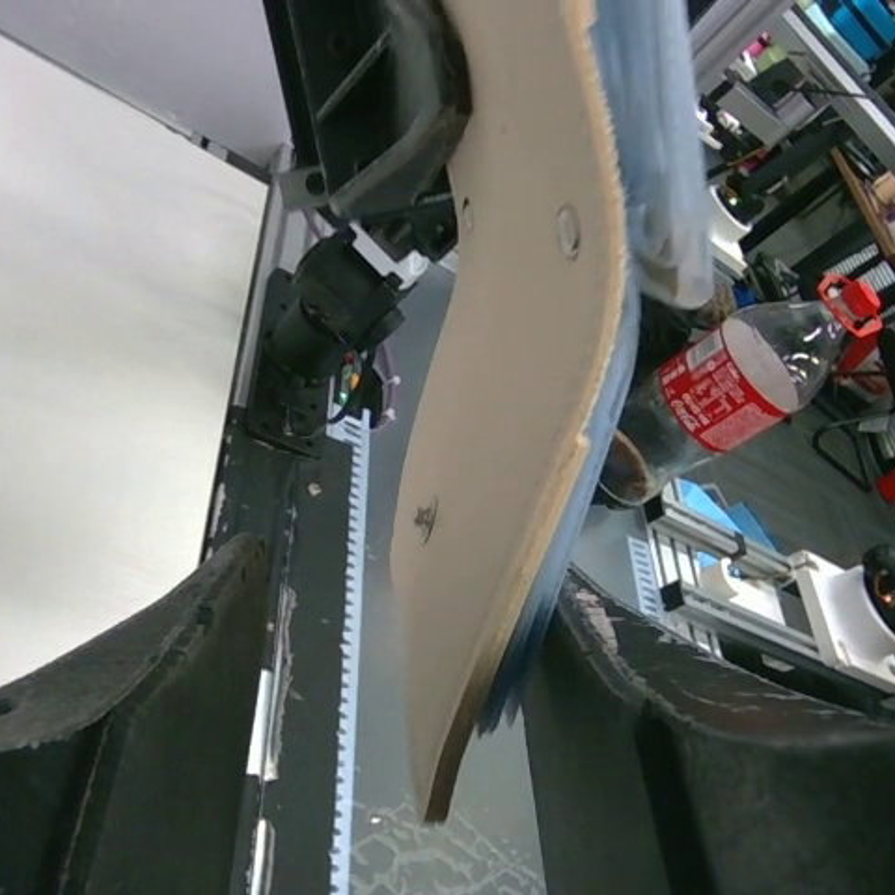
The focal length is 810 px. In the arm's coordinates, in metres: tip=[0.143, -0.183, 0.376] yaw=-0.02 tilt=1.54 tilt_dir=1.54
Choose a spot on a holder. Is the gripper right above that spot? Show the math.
Holder: pixel (508, 373)
Going straight down, the gripper lands at: (386, 550)
Gap right in the image ~ -0.010 m (measured parallel to the ground, though from here the point appears right of the landing spot)
Gap up in the image ~ 0.003 m
Image right, in the arm's axes = (cos(yaw), sin(yaw)) = (cos(-0.02), sin(-0.02)) = (1.000, -0.020)
Image up, in the arm's axes = (-sin(yaw), cos(yaw)) = (0.020, 1.000)
Move = gap right * image right + gap up * image up = -0.010 * (1.000, -0.020) + 0.003 * (0.020, 1.000) = (-0.010, 0.003) m
Goal = tip + move = (0.143, -0.183) + (-0.010, 0.003) = (0.133, -0.180) m
Length of the move = sqrt((-0.010)**2 + 0.003**2) = 0.010 m
Lined up (within 0.02 m)? 0.010 < 0.02, so yes
